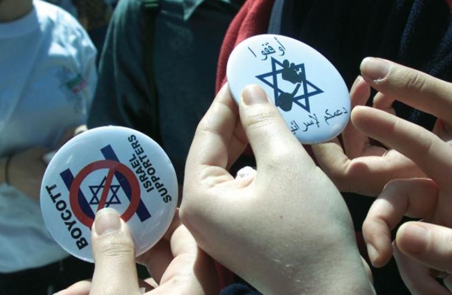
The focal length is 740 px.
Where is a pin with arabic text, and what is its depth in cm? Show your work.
Location: (293, 84)
Edges: (239, 44), (346, 124)
Span in pixels = √((346 - 239)² + (124 - 44)²) = 134 px
Physical span ≈ 5.6 cm
Depth = focal length · physical span / span in pixels = 740 · 5.6 / 134 = 30.9 cm
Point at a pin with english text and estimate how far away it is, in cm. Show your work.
Location: (108, 185)
Edges: (41, 202), (175, 173)
Span in pixels = √((175 - 41)² + (202 - 173)²) = 137 px
Physical span ≈ 5.8 cm
Depth = focal length · physical span / span in pixels = 740 · 5.8 / 137 = 31.3 cm
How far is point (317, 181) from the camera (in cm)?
26.0
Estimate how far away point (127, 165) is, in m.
0.31
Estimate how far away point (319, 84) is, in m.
0.31
